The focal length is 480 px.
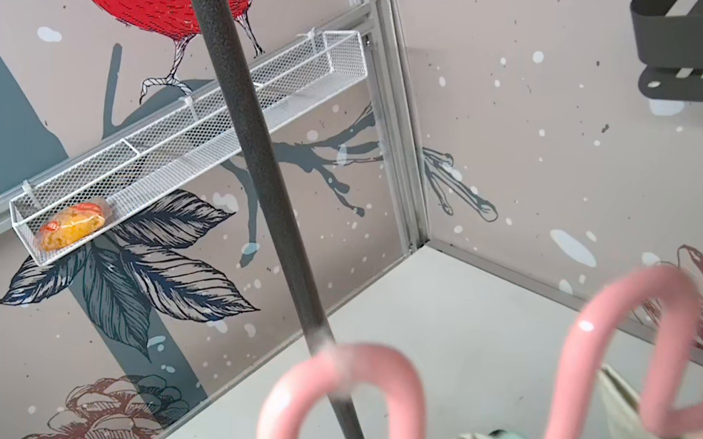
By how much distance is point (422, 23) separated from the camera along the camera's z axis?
72.8 cm

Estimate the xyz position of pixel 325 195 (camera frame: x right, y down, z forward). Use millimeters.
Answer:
(-48, -33, 797)

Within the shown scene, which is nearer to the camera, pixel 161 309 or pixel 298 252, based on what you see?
pixel 298 252

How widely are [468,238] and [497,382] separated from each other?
0.28 metres

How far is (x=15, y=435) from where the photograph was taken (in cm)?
56.5

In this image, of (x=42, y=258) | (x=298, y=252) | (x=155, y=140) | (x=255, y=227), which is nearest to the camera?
(x=298, y=252)

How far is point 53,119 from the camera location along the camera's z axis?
1.728ft

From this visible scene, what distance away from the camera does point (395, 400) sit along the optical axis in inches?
2.97

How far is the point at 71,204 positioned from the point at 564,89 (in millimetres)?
567

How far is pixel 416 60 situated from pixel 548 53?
19.5cm

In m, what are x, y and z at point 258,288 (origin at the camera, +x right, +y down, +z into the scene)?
(-0.154, 0.106, 0.761)

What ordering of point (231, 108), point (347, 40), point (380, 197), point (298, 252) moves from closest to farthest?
point (231, 108), point (298, 252), point (347, 40), point (380, 197)

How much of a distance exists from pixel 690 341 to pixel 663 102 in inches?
21.02

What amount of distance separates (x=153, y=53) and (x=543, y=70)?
0.46 m

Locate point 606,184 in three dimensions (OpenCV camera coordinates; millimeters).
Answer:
(286, -32, 642)

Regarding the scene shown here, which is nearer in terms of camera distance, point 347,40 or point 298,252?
point 298,252

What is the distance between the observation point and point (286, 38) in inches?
27.20

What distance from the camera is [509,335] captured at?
0.67m

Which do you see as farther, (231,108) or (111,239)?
(111,239)

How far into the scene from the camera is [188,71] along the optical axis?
617mm

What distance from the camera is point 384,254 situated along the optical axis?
912 millimetres

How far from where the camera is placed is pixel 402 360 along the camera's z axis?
0.07m

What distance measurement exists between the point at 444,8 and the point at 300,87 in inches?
8.05
